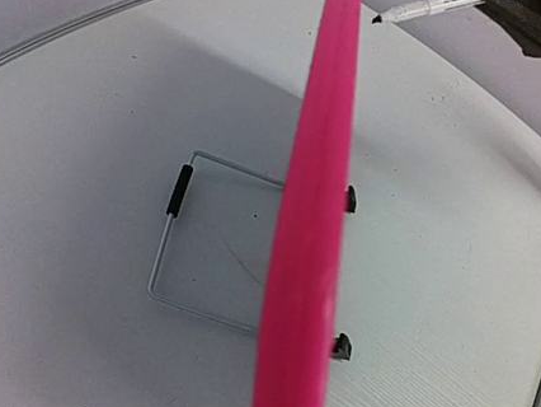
the point at <386, 176> z distance from camera:
49.1 cm.
the point at <22, 15> z distance from camera:
46.0 cm.
the point at <194, 330> z distance from camera:
33.0 cm.
the point at <60, 323> z distance from camera:
30.2 cm.
the point at <20, 239> z distance from camera:
33.2 cm.
